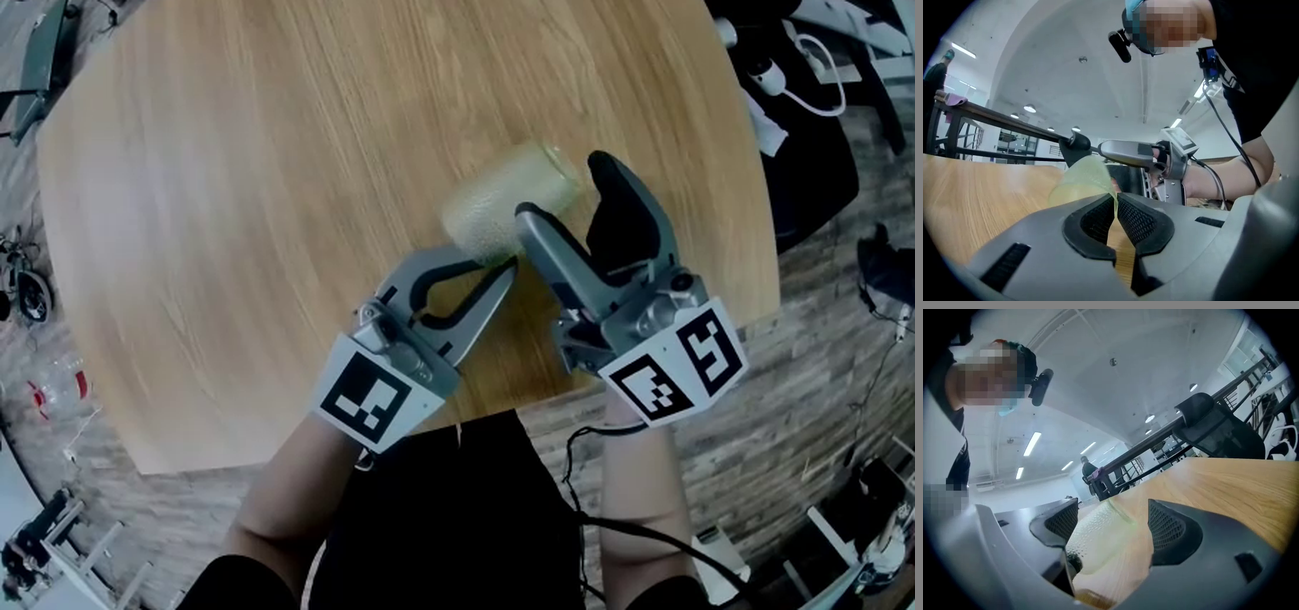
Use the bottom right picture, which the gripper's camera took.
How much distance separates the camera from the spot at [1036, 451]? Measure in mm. It's about 3501 mm away.
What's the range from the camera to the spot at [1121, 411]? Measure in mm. Maybe 3919 mm.
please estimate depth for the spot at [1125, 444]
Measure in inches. 213.2 in or so.
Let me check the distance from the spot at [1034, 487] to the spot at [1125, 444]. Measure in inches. Looks like 249.2 in.
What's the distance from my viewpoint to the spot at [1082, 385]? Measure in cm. Its depth is about 212.4 cm.
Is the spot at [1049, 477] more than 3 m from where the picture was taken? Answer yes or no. yes
